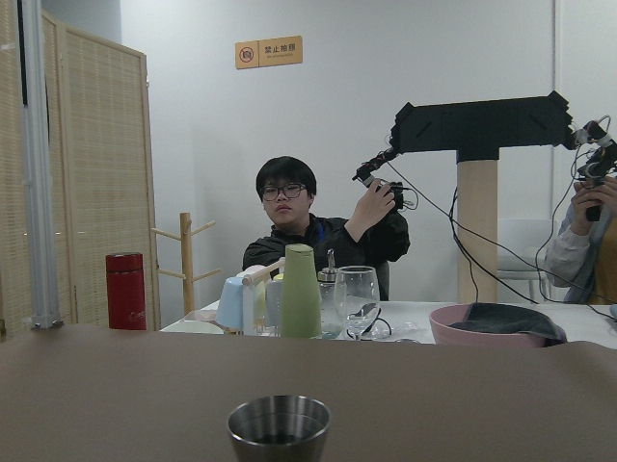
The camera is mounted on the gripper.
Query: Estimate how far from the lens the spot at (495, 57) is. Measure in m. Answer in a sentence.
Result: The spot at (495, 57) has a depth from the camera of 2.32 meters.
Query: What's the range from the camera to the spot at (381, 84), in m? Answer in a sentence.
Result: The estimated depth of the spot at (381, 84) from the camera is 2.45 meters.
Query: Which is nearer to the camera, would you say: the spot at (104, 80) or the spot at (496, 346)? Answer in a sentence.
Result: For the spot at (104, 80) versus the spot at (496, 346), closer to the camera is the spot at (496, 346).
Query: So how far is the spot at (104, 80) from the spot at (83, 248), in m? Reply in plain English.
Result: Straight-line distance, the spot at (104, 80) to the spot at (83, 248): 0.65 meters.
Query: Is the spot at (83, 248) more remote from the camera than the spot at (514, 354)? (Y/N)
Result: Y
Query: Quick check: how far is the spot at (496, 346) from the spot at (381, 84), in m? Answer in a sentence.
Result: The vector from the spot at (496, 346) to the spot at (381, 84) has a length of 2.04 meters.
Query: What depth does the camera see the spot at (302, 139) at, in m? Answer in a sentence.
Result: The spot at (302, 139) appears at a camera distance of 2.57 meters.
